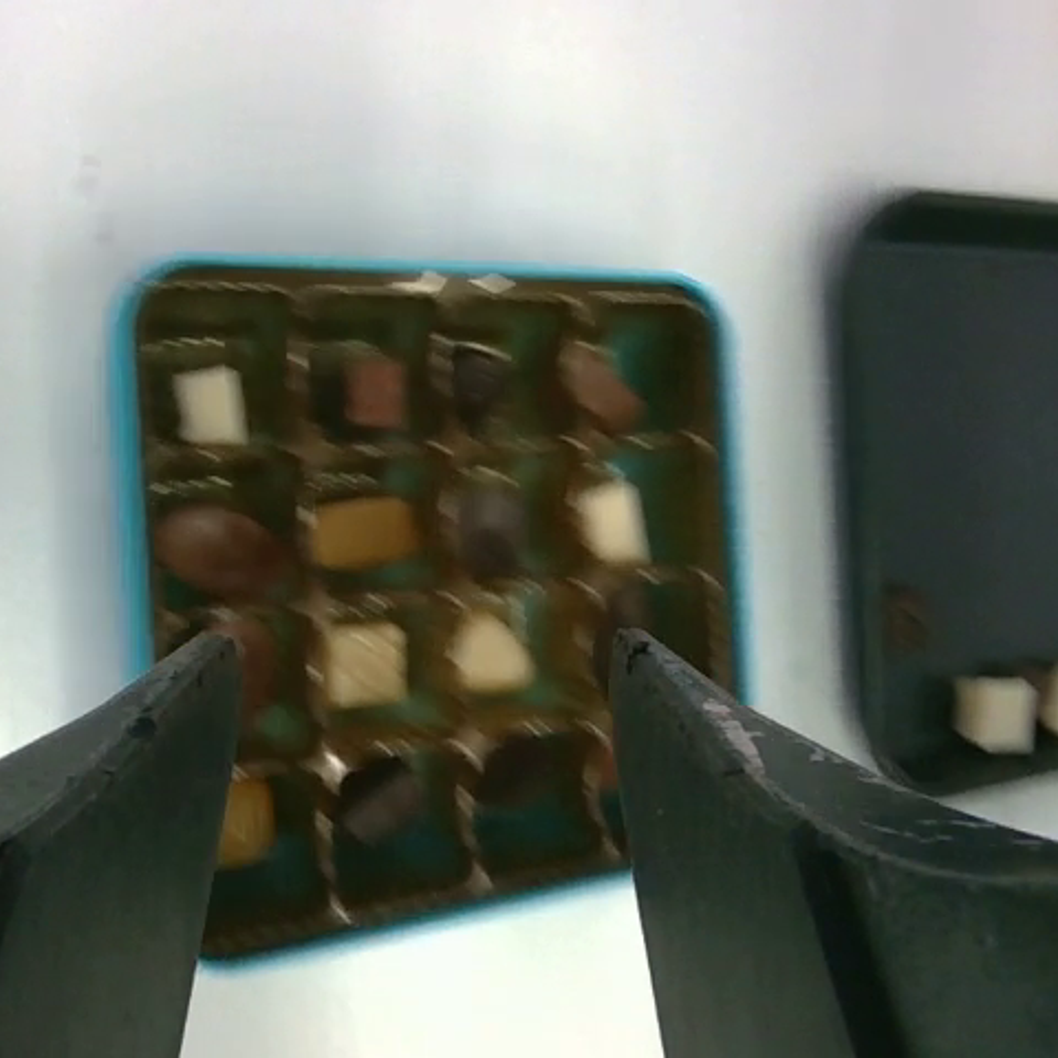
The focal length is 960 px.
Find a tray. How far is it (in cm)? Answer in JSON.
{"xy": [492, 759], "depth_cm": 29.4}
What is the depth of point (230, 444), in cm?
25.7
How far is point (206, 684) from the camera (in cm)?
12.6
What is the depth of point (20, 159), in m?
0.275
